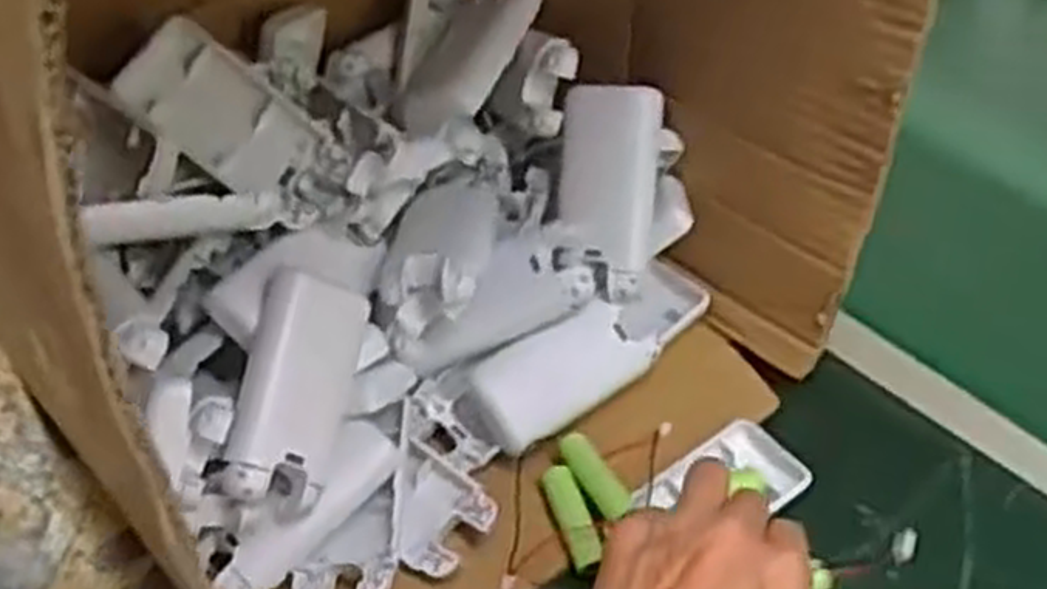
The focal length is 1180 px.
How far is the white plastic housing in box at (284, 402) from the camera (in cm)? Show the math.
Edges: (308, 270), (248, 508)
True span ~ 9.7 cm
Apparent span = sqrt((308 - 248)**2 + (508 - 270)**2) = 245 px
Distance = focal length * true span / apparent span = 1180 * 9.7 / 245 = 46.7 cm
